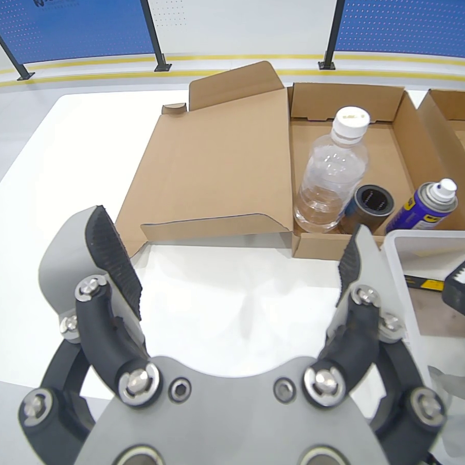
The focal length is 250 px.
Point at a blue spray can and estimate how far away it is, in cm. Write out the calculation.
Position in the image: (425, 208)
Edges: (411, 197), (437, 224)
Apparent size = √((437 − 411)² + (224 − 197)²) = 37 px
Actual size ≈ 4.4 cm
Distance from the camera = focal length × actual size ÷ apparent size = 250 × 4.4 ÷ 37 = 29.7 cm
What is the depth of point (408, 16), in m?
1.765
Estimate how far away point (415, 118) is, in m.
0.408
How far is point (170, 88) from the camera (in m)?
2.052
